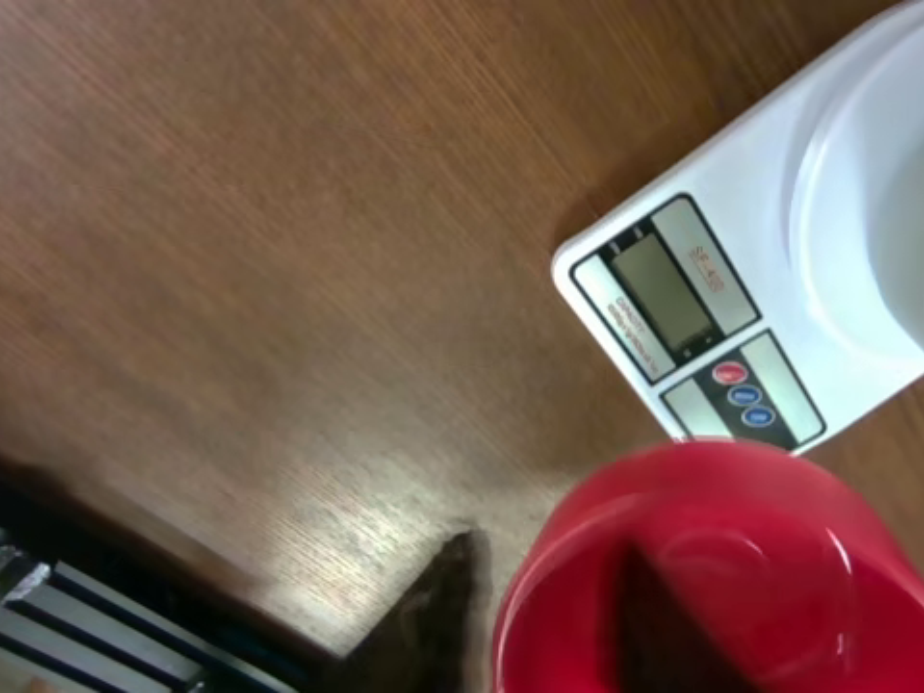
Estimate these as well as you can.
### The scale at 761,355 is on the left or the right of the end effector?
right

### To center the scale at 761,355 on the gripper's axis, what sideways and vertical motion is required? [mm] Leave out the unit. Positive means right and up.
[91, -52]

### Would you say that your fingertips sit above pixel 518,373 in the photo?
no

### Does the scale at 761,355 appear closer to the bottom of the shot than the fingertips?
no

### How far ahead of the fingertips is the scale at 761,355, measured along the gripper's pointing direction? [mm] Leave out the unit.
175

